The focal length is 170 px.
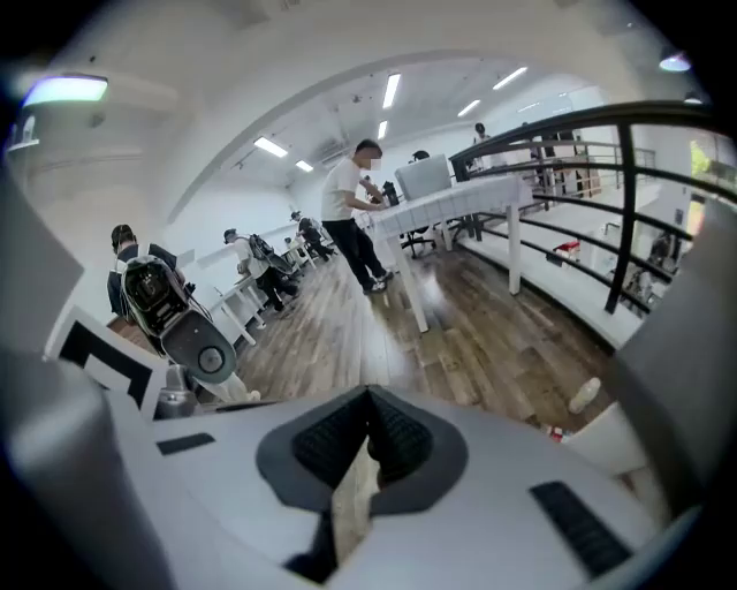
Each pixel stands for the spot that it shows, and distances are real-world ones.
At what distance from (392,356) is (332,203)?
131.7 centimetres

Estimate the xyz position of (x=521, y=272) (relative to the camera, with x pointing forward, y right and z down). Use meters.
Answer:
(1.024, 1.097, -0.192)

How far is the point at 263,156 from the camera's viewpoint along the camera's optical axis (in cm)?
324.3

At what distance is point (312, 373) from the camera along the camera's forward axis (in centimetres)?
122.9

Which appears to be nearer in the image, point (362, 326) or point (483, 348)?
point (483, 348)

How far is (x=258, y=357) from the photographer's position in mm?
1759

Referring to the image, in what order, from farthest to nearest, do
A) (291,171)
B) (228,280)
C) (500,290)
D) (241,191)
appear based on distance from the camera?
(291,171), (241,191), (228,280), (500,290)

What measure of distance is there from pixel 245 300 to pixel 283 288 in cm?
67.0

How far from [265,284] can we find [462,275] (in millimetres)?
2741

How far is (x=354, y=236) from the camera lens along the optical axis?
5.148 feet

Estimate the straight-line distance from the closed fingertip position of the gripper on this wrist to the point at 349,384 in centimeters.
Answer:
104.3

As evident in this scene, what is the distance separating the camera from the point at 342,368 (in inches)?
45.86

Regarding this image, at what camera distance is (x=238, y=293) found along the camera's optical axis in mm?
2332

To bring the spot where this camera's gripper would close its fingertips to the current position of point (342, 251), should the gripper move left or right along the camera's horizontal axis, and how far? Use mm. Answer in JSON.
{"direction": "left", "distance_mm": 251}

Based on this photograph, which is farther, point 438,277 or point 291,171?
point 291,171

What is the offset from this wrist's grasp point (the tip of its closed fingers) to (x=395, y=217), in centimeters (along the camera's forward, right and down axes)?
(63.8, 12.4, -42.5)

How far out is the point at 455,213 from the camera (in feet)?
2.40

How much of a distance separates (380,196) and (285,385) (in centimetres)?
193.9

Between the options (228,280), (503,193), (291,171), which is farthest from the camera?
(291,171)

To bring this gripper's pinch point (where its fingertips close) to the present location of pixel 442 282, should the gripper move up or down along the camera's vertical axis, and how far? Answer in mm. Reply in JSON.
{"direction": "up", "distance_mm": 198}

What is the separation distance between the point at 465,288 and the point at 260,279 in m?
2.80

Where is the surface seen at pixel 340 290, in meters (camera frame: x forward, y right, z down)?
(2.338, -0.399, -0.109)

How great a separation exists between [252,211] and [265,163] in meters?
1.44

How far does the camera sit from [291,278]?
4405 mm

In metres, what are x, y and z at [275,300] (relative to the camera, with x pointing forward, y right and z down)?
(2.690, -1.558, 0.019)

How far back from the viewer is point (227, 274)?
2.66 meters

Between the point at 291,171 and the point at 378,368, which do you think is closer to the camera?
the point at 378,368
